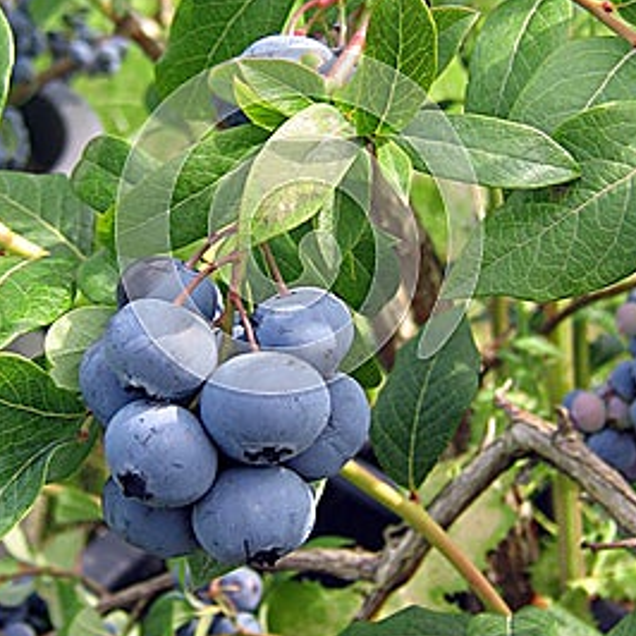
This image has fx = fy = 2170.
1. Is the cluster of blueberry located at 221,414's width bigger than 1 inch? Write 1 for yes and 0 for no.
1
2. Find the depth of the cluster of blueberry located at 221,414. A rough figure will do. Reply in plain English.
The scene depth at the cluster of blueberry located at 221,414 is 10 inches.
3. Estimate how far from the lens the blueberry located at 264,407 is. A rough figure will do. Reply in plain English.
The camera is separated from the blueberry located at 264,407 by 10 inches.
